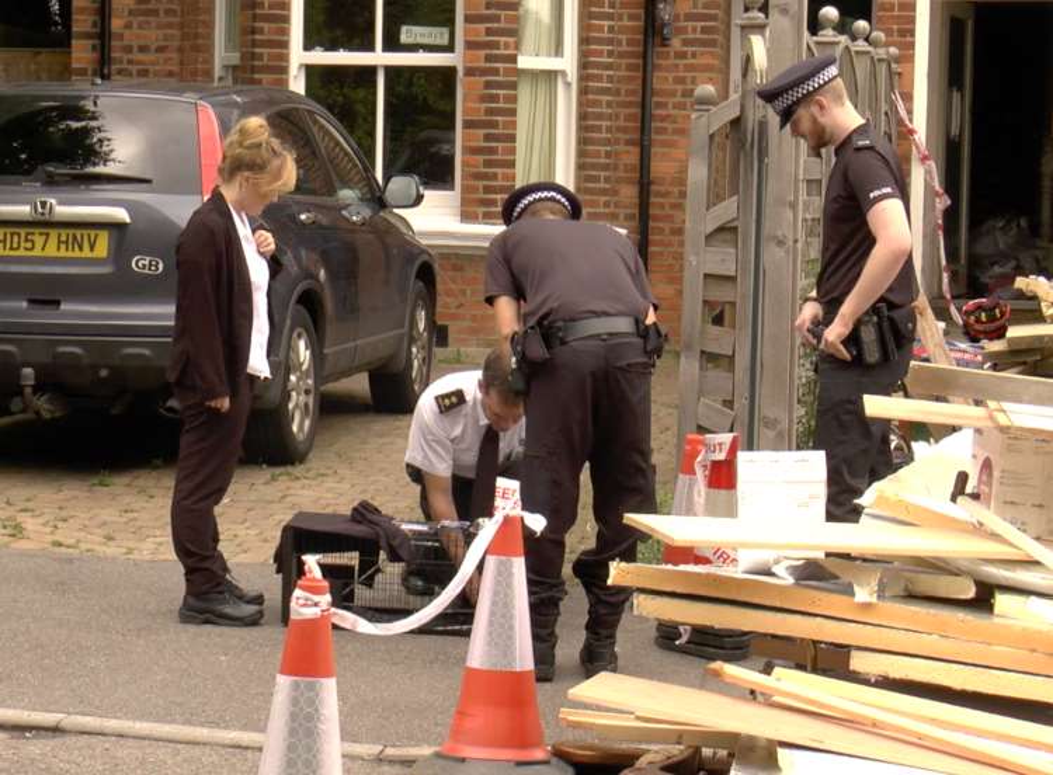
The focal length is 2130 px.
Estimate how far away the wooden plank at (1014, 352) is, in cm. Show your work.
Endpoints: (983, 354), (1052, 349)
Physical size ≈ 28.0 cm
Size in pixels = √((1052 - 983)² + (354 - 349)²) = 69 px
Depth = focal length × physical size / size in pixels = 2130 × 28.0 / 69 = 864.3 cm
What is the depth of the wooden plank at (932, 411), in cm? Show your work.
Endpoints: (863, 405), (995, 418)
Physical size ≈ 37.0 cm
Size in pixels = √((995 - 863)² + (418 - 405)²) = 133 px
Depth = focal length × physical size / size in pixels = 2130 × 37.0 / 133 = 592.6 cm
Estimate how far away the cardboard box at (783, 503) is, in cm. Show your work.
Endpoints: (783, 450), (783, 575)
Physical size ≈ 37.3 cm
Size in pixels = 575 - 450 = 125 px
Depth = focal length × physical size / size in pixels = 2130 × 37.3 / 125 = 635.6 cm
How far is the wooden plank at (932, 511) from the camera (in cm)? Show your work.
Endpoints: (870, 503), (981, 528)
Physical size ≈ 31.0 cm
Size in pixels = √((981 - 870)² + (528 - 503)²) = 114 px
Depth = focal length × physical size / size in pixels = 2130 × 31.0 / 114 = 579.2 cm
